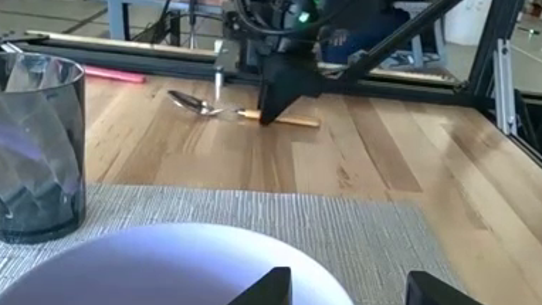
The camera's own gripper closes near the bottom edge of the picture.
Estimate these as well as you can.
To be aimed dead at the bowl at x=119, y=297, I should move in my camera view down.
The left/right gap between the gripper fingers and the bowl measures 11 cm to the left.
